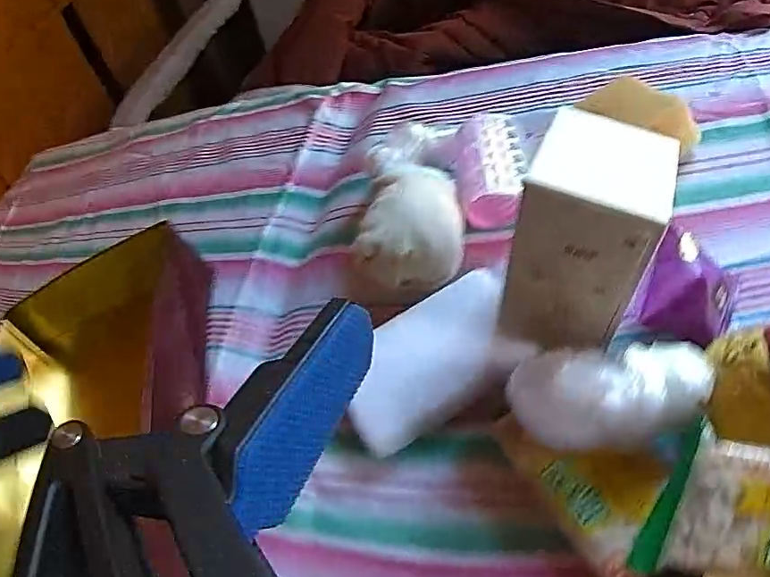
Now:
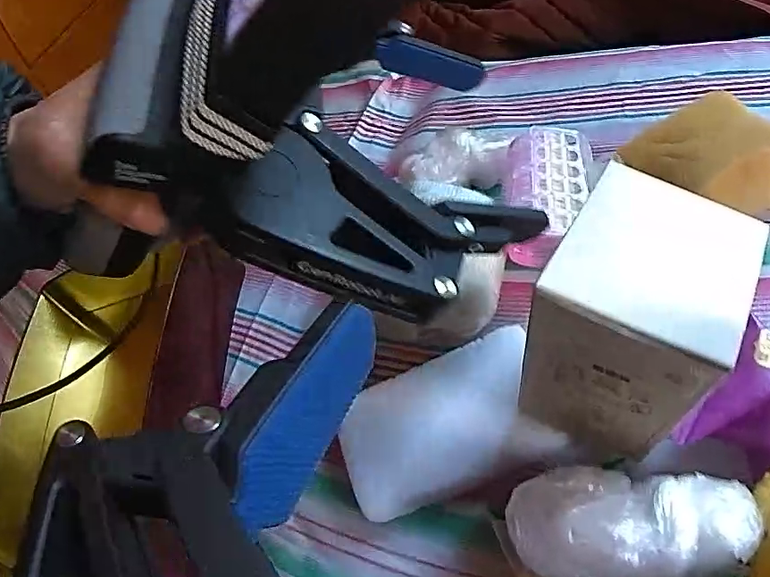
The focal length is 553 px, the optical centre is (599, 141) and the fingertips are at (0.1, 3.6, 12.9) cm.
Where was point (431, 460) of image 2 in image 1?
[428, 387]
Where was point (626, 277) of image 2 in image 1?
[588, 175]
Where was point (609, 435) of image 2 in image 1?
[577, 327]
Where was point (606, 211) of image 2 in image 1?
[561, 134]
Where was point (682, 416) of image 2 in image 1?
[635, 292]
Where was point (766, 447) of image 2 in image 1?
[703, 323]
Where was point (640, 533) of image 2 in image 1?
[619, 380]
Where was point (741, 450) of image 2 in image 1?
[684, 329]
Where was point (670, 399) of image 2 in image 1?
[626, 272]
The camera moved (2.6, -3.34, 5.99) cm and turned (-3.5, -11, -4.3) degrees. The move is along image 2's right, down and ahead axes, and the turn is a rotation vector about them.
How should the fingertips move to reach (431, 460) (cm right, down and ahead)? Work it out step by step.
Match in image 1: (428, 387)
Lens distortion: too large to triangulate
Estimated depth ~ 18.5 cm
Right of the camera ~ -6.6 cm
Down from the camera ~ 12.6 cm
From the fingertips = (right, down, depth) - fingertips = (-6.6, 12.6, 18.5) - (0.1, 3.6, 12.9) = (-6.7, 9.0, 5.6) cm
Would closing now pinch that exact spot? no
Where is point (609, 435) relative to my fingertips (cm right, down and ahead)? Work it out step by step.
Match in image 1: (577, 327)
Lens distortion: too large to triangulate
Estimated depth ~ 17.1 cm
Right of the camera ~ 0.4 cm
Down from the camera ~ 10.1 cm
From the fingertips = (right, down, depth) - fingertips = (0.4, 10.1, 17.1) - (0.1, 3.6, 12.9) = (0.3, 6.5, 4.2) cm
Would closing now pinch that exact spot? no
